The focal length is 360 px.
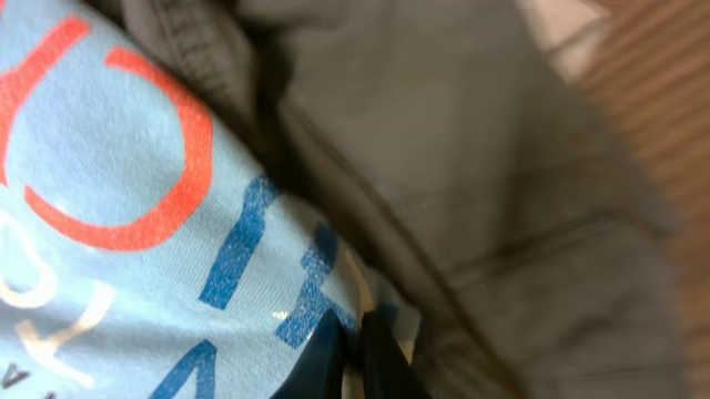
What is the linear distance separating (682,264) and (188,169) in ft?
0.693

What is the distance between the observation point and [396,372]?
0.200 ft

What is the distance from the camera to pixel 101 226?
0.393 feet

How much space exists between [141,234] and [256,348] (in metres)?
0.053

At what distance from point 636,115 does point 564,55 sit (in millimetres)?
42

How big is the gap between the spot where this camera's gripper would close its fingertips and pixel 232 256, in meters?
0.046

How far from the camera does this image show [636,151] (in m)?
0.164

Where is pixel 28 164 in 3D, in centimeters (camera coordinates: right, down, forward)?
(-10.9, -1.1, 12.0)

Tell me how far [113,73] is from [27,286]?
0.087 m

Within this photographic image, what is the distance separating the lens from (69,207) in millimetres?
120

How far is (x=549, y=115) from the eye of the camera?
0.544 ft

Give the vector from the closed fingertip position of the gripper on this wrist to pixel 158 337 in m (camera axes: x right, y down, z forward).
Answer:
(-0.068, 0.014, 0.030)

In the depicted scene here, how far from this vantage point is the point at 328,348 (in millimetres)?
70

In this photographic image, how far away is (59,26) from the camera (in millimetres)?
125

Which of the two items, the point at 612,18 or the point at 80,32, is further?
the point at 612,18

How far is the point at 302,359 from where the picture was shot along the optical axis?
0.066 meters

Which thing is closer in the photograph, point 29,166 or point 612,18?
point 29,166

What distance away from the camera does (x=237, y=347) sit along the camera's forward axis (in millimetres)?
116

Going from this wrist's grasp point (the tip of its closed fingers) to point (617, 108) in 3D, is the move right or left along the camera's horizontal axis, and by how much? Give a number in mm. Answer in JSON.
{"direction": "right", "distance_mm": 123}

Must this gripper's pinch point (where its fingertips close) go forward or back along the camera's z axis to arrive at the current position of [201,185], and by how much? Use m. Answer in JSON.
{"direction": "forward", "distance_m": 0.025}

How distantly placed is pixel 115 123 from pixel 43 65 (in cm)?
3.3

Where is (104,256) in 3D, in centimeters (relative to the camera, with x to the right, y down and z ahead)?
(-8.5, 2.0, 12.3)

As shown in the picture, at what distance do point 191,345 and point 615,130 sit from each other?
19.9cm

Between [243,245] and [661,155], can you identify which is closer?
[243,245]

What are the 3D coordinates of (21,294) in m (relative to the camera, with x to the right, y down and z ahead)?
(-0.125, 0.036, 0.135)
